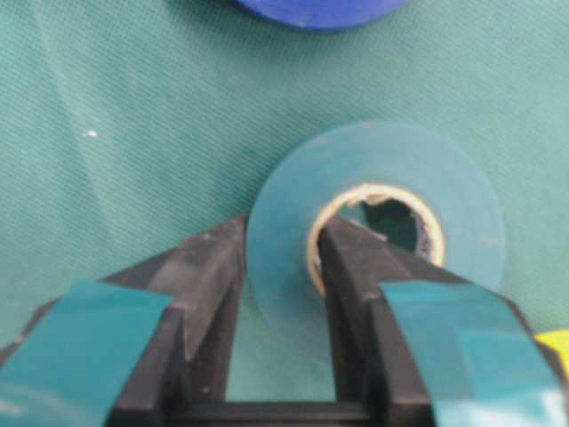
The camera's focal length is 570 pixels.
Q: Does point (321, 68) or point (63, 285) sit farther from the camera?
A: point (321, 68)
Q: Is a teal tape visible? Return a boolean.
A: true
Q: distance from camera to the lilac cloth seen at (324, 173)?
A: I don't see a lilac cloth.
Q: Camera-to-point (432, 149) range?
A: 14.7 cm
